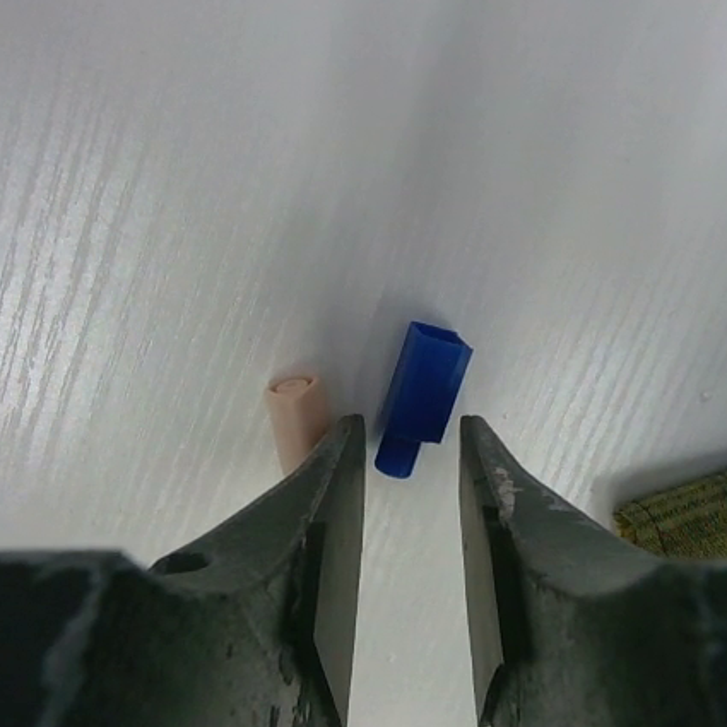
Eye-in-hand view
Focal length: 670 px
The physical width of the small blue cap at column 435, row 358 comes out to 14 mm.
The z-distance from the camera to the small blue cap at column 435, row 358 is 139 mm.
